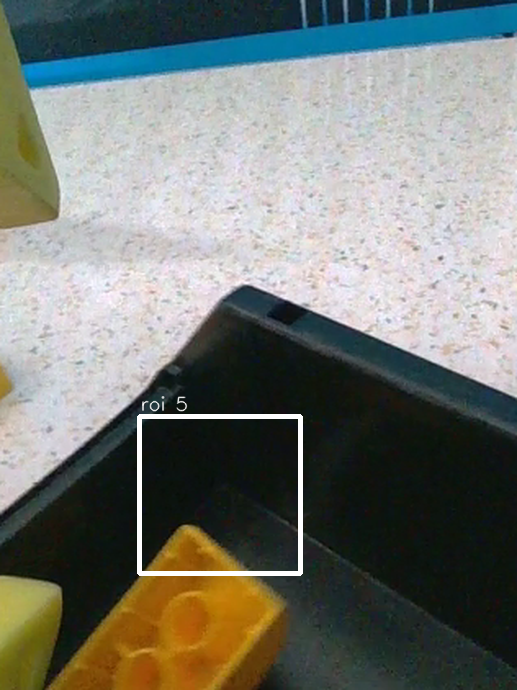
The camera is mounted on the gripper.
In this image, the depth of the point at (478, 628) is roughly 15 cm.
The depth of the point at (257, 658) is 14 cm.
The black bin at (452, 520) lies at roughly 13 cm from the camera.
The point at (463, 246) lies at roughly 29 cm from the camera.
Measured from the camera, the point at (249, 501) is 20 cm away.
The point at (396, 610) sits 16 cm from the camera.
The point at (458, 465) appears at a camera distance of 13 cm.
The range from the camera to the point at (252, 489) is 19 cm.
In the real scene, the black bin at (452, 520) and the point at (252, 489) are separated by 7 cm, point to point.
